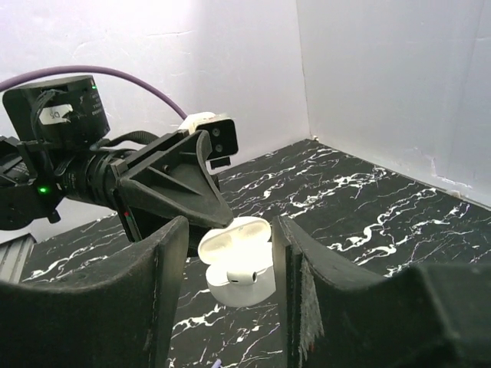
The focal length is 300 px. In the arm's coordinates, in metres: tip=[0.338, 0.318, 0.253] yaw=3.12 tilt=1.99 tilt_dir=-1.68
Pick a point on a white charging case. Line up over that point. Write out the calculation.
White charging case: pixel (238, 251)
Where the gripper would land: (242, 276)
Error right in the picture ≈ -0.001 m
Error up in the picture ≈ 0.018 m
Picture right, in the arm's axes = (cos(yaw), sin(yaw)) = (cos(3.12), sin(3.12)) = (-1.000, 0.022)
Picture up, in the arm's axes = (-sin(yaw), cos(yaw)) = (-0.022, -1.000)
Move = error right * picture right + error up * picture up = -0.001 * (-1.000, 0.022) + 0.018 * (-0.022, -1.000) = (0.001, -0.018) m
New position = tip + move = (0.338, 0.318) + (0.001, -0.018) = (0.339, 0.300) m
Length of the move = sqrt(0.001^2 + (-0.018)^2) = 0.018 m
Lined up before the move (within 0.02 m)? 0.018 < 0.02, so yes
